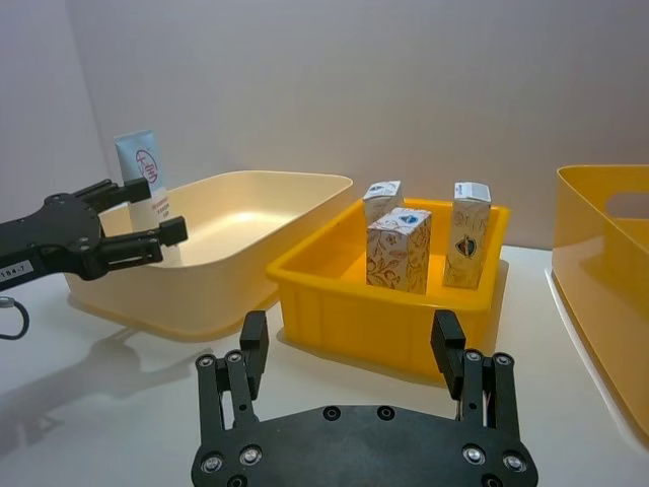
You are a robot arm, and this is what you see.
How much distance separates the camera from the point at (209, 268) in mm?
=> 339 mm.
Looking at this photo, what's the depth of the point at (93, 118) in mm?
=> 802 mm.
what is distance between the point at (93, 118) and the point at (386, 306)
I need it in mm.
=> 789 mm.
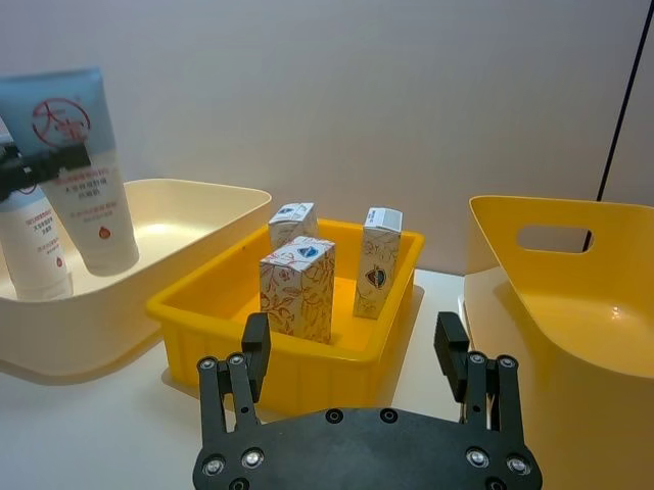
How much distance separates the camera from the point at (372, 468) in mm?
=> 105 mm.
Looking at this photo, what's the depth of the point at (35, 194) in mm?
=> 396 mm.
what is distance between the point at (365, 275) and the point at (338, 453)
I need it in mm.
=> 285 mm.
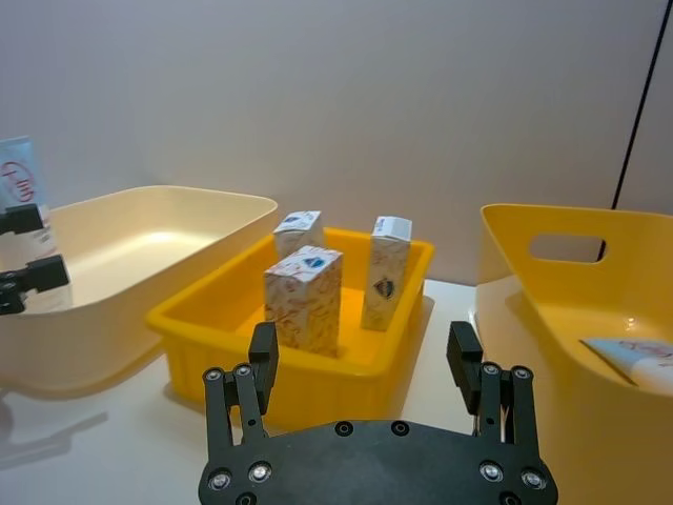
How much distance separates the camera from the point at (385, 61) in mm?
=> 460 mm.
Looking at this photo, what's the depth of the point at (204, 402) in mm?
=> 314 mm.
what is distance between the point at (526, 486) and the point at (204, 402)
I need it in mm.
=> 263 mm.
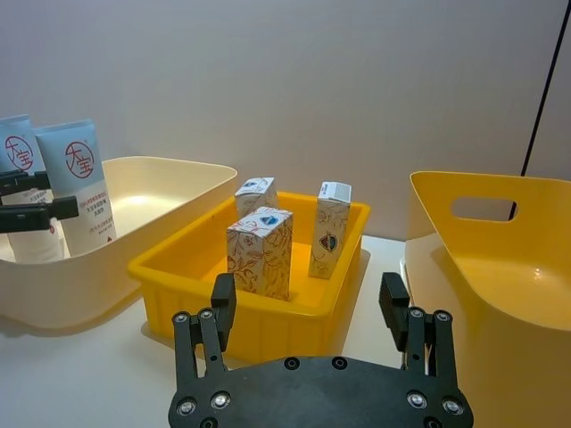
How much distance separates the camera from the point at (472, 316) in mm?
=> 199 mm.
Looking at this photo, what's the depth of the point at (66, 365) in mm?
=> 289 mm.
what is distance between the point at (472, 316) and the point at (352, 284)
I need it in mm.
=> 214 mm.
